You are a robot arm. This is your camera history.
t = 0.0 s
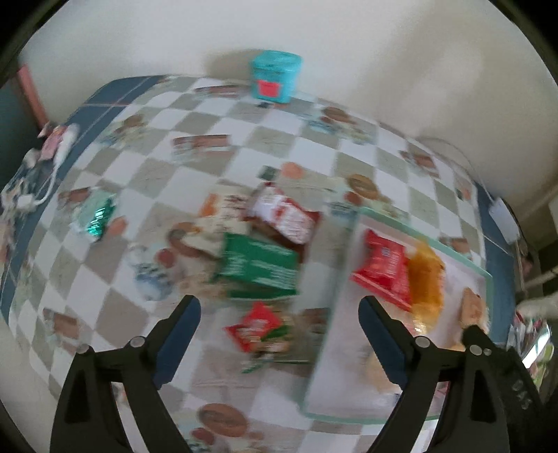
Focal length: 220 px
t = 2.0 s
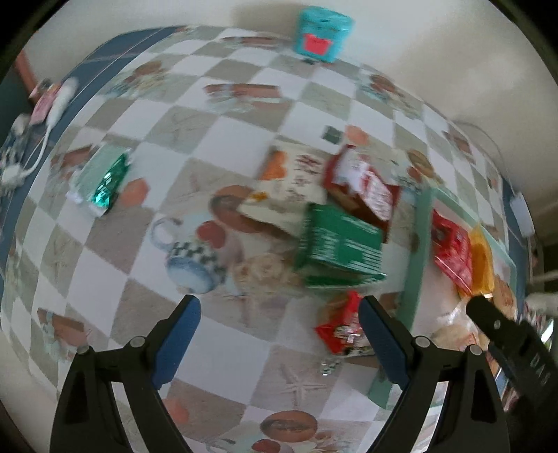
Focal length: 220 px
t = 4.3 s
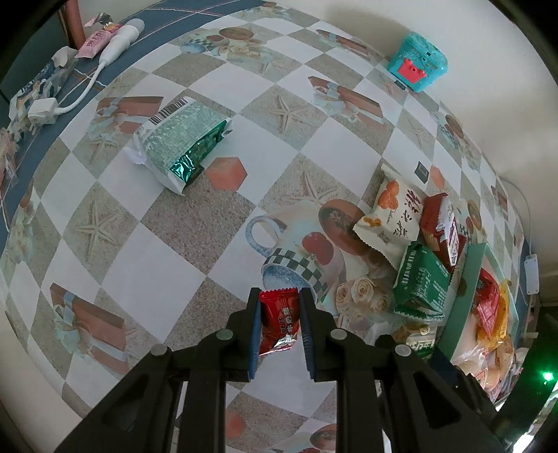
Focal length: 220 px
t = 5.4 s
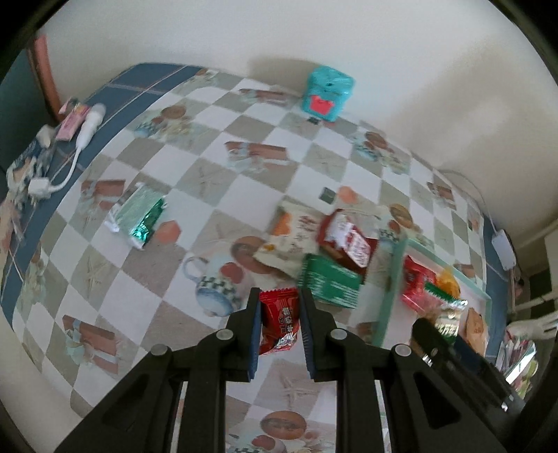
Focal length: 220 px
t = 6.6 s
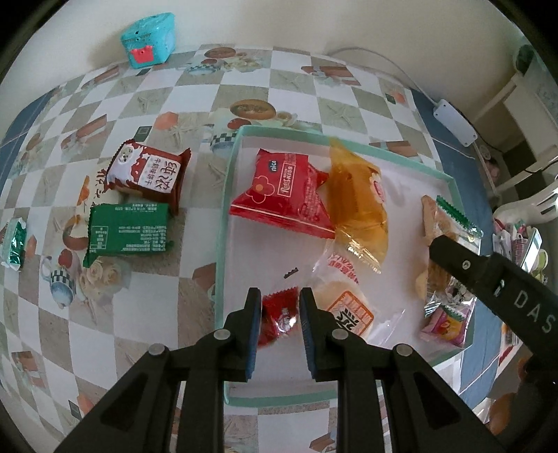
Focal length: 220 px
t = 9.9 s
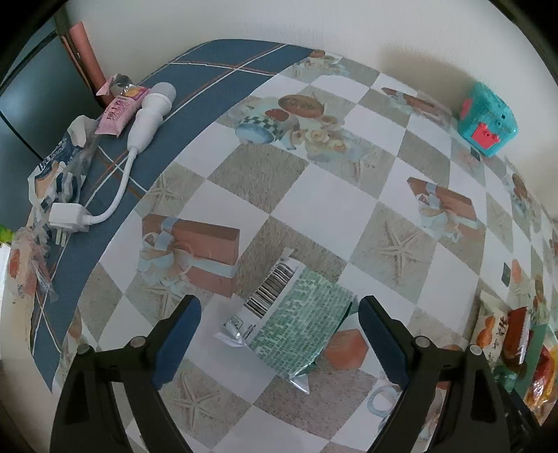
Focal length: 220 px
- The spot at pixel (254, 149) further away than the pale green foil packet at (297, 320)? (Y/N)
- Y
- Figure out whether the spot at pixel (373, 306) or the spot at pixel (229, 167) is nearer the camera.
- the spot at pixel (373, 306)
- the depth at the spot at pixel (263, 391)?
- approx. 11.9 centimetres
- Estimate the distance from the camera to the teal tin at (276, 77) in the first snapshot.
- approx. 28.6 centimetres
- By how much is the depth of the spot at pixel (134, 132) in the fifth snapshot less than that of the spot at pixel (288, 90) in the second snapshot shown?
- 3.4 centimetres
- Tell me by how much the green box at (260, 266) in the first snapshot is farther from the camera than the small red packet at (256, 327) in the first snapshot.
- approx. 2.7 centimetres
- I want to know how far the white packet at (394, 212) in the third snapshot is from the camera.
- approx. 15.8 centimetres
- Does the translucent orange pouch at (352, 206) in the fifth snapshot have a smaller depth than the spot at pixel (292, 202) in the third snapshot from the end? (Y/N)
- Y
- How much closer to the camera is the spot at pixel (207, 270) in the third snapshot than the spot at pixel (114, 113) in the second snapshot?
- 3.9 centimetres
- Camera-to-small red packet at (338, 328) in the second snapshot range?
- approx. 13.0 centimetres
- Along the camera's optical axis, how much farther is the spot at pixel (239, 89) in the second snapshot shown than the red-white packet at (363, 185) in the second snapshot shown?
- approx. 5.0 centimetres
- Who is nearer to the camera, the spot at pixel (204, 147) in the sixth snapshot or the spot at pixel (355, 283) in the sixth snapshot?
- the spot at pixel (355, 283) in the sixth snapshot
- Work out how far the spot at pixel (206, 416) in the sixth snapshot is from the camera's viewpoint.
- approx. 11.1 centimetres
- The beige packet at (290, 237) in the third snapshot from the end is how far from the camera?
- approx. 23.4 centimetres
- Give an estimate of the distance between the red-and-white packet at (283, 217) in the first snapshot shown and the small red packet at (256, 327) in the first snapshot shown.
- approx. 11.0 centimetres
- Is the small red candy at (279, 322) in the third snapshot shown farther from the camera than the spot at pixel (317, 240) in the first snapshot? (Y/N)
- N
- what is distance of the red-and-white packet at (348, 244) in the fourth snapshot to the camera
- approx. 23.0 centimetres
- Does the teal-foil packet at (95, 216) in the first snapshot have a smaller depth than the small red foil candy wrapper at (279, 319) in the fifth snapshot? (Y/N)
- N
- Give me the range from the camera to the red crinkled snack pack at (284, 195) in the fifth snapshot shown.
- approx. 14.7 centimetres
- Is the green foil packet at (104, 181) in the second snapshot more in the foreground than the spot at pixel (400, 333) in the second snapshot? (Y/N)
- N
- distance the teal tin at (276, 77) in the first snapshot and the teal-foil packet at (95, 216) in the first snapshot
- approx. 34.5 centimetres
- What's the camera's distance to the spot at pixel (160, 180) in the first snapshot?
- approx. 25.3 centimetres
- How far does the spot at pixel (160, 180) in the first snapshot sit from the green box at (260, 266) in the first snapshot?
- approx. 18.7 centimetres
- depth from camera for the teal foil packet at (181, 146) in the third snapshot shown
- approx. 12.4 centimetres
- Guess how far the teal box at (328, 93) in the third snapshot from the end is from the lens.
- approx. 29.9 centimetres
